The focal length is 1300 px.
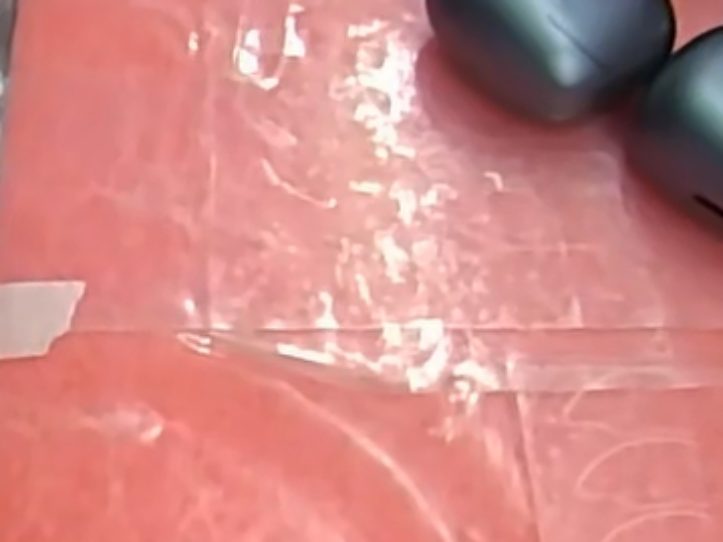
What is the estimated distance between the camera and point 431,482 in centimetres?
27.3

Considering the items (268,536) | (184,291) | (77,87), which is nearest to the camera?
(268,536)

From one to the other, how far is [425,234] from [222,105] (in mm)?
61

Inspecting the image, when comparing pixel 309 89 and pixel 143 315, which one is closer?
pixel 143 315

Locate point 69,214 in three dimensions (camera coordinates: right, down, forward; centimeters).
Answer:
(-6.9, -1.3, 30.4)

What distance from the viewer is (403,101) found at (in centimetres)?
32.8

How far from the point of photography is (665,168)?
0.31 metres

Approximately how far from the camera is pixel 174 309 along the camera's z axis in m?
0.29

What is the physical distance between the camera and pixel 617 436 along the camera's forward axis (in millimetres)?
282

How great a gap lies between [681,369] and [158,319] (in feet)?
0.38

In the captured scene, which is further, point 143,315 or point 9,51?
point 9,51

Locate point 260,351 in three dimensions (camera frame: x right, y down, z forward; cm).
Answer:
(-2.2, 1.8, 28.5)

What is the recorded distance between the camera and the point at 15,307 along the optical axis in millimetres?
292

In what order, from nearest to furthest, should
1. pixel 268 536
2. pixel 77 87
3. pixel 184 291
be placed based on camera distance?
pixel 268 536, pixel 184 291, pixel 77 87

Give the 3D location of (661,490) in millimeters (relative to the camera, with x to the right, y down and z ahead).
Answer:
(62, 45, 276)

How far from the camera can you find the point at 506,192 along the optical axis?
0.32 meters

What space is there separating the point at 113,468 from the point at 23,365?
0.03 meters

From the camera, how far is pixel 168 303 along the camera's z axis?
29.2 centimetres

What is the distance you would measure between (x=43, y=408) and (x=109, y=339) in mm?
21

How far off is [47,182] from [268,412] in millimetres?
81

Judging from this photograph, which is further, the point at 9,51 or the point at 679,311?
the point at 9,51

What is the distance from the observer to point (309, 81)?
33.0cm

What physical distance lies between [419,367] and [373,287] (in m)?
0.02
